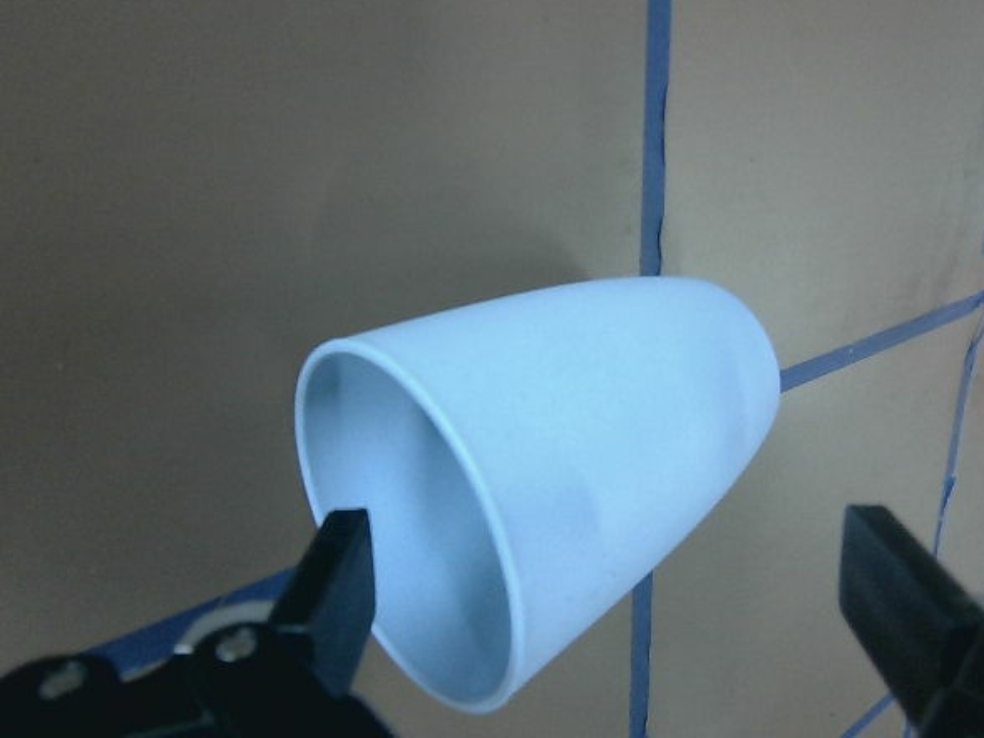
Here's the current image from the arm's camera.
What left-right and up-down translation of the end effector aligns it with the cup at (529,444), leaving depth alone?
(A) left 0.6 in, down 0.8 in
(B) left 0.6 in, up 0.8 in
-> B
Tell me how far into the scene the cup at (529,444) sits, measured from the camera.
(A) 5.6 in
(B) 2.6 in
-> A
